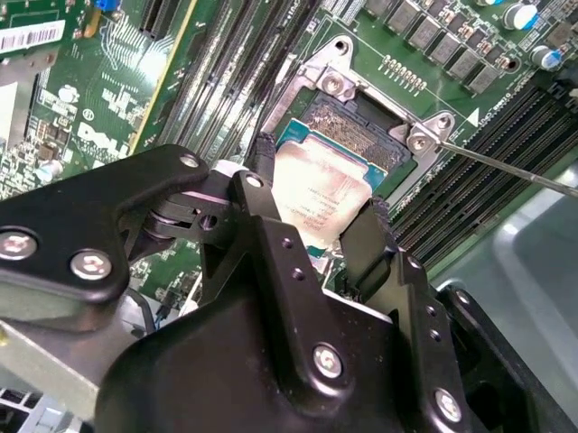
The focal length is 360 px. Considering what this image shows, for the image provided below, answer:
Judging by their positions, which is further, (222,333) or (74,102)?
(74,102)

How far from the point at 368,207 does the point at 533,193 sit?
3.56 inches

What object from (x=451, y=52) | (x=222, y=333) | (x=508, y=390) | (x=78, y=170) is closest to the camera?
(x=222, y=333)

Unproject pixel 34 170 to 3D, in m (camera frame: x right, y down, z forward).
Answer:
(-0.134, -0.023, 0.188)

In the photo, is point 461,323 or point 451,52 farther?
point 451,52

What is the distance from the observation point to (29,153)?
0.182m

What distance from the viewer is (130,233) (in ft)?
0.282

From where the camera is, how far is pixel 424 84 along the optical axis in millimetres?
149

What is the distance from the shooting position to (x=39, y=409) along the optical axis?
21.4cm

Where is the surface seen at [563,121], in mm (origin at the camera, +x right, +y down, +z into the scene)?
(117, -40, 150)

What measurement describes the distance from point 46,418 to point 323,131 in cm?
23.2

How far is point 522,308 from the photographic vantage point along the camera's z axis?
6.04 inches

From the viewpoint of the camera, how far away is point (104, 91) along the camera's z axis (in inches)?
6.36

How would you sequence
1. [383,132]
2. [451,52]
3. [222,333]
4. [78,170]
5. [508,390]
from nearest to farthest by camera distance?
1. [222,333]
2. [508,390]
3. [451,52]
4. [383,132]
5. [78,170]

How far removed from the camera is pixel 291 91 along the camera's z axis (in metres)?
0.153

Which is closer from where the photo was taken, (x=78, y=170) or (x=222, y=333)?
(x=222, y=333)

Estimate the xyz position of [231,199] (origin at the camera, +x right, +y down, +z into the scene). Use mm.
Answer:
(-16, -4, 106)

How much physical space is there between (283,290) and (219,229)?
41 mm

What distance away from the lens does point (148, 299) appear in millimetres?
234

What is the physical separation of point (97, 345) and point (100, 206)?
0.028 meters

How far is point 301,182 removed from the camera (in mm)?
143

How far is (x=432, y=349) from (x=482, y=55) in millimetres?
121

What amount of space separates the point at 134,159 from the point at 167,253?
13.0cm
